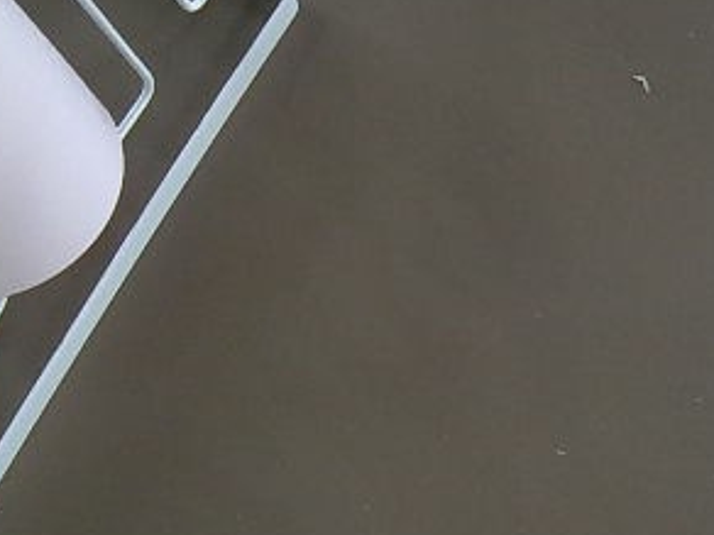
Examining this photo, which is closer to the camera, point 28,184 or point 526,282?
point 28,184

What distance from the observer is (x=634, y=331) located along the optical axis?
39.0 centimetres

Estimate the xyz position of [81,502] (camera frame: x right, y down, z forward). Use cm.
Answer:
(-9.1, 7.9, 39.3)

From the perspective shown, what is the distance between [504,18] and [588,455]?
164 millimetres

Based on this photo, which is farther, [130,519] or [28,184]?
[130,519]

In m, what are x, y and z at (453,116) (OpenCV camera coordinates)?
(0.035, -0.055, 0.415)

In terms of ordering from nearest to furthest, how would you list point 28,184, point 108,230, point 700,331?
point 28,184 → point 700,331 → point 108,230

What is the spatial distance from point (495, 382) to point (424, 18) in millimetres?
138

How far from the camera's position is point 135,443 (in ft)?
1.299

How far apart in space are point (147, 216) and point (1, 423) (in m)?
0.086

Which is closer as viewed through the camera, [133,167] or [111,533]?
[111,533]

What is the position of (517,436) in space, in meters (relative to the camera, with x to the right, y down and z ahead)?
(0.055, 0.058, 0.384)

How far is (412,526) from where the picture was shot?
380 millimetres

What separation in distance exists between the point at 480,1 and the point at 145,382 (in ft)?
0.600

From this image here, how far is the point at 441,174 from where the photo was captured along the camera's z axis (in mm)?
410

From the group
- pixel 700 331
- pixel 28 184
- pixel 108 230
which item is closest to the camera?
pixel 28 184

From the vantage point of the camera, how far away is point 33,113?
0.292 meters

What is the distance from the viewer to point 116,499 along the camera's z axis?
1.286 feet

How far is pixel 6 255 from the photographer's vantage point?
1.007ft

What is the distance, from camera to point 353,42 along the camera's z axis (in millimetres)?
425

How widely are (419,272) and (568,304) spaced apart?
54 mm

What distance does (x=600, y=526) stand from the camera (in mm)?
374

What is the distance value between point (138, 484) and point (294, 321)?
0.249ft
